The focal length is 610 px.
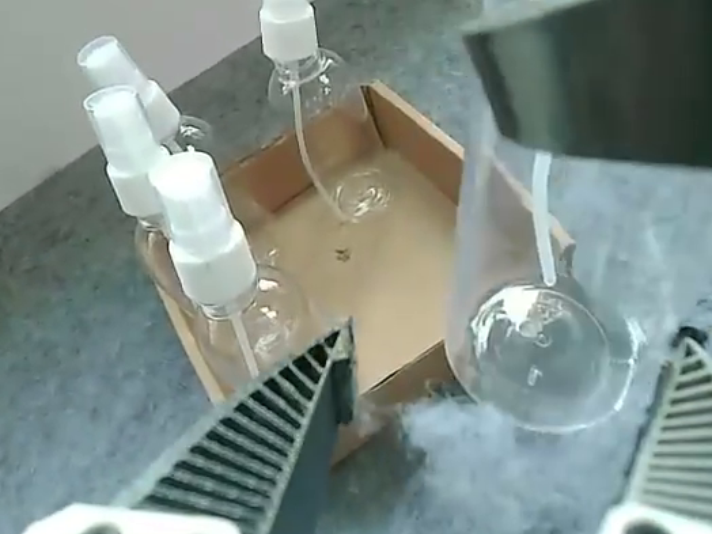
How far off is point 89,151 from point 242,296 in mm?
316

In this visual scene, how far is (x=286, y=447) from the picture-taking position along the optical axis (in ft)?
0.324

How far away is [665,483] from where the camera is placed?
0.081m

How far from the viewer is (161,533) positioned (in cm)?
7.6

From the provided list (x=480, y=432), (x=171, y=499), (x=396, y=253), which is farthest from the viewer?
(x=396, y=253)

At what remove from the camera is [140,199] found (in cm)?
21.3

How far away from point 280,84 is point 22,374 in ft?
0.711

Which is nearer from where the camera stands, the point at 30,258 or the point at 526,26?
the point at 526,26

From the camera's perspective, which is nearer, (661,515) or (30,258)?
(661,515)

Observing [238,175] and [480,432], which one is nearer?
[480,432]

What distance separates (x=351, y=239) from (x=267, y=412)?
226mm

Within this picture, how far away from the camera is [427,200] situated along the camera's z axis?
32.6 cm

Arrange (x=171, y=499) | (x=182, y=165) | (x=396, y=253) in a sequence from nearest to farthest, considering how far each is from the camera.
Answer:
1. (x=171, y=499)
2. (x=182, y=165)
3. (x=396, y=253)

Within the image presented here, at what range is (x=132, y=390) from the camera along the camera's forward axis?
0.315 metres

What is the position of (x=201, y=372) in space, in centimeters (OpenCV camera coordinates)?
(-6.4, 4.4, 25.8)

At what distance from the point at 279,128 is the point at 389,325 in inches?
6.80

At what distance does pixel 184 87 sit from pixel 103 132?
27.4 cm

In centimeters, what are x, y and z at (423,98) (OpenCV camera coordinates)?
(4.1, -10.4, 37.4)

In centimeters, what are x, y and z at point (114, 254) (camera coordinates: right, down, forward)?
(-14.6, -0.8, 37.6)

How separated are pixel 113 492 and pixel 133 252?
14.3 cm

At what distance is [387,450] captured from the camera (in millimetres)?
258

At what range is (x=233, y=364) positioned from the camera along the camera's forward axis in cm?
21.8

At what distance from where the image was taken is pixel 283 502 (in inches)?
3.52
